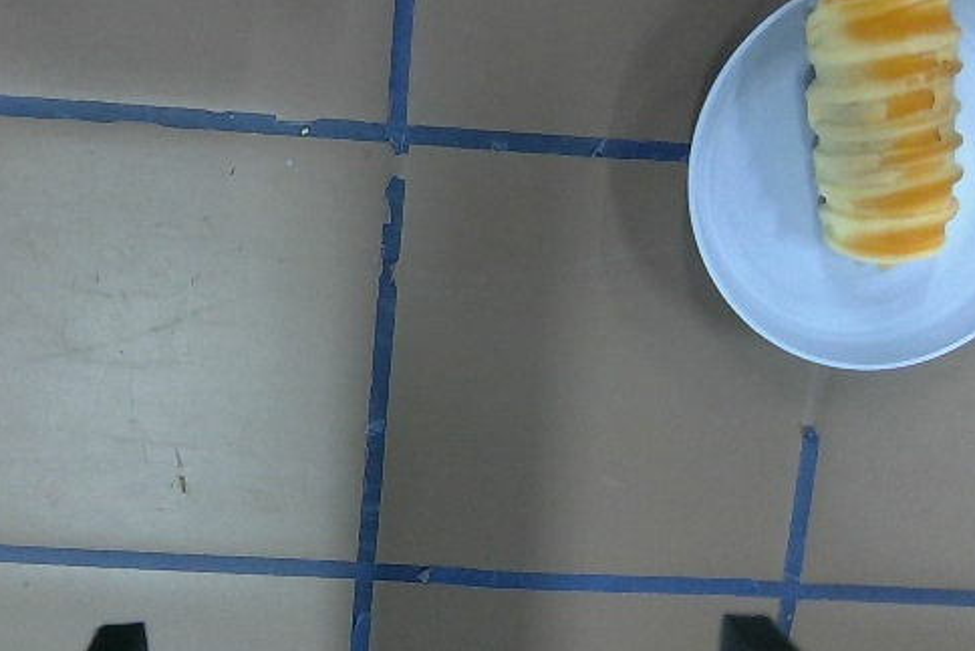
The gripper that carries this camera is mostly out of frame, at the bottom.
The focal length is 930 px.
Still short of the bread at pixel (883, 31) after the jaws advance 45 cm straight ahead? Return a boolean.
False
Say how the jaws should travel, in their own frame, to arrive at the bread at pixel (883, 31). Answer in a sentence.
In the tool frame, the offset from the fingertips to the bread at pixel (883, 31) is 22.9 cm to the right, 15.4 cm up and 28.0 cm forward.
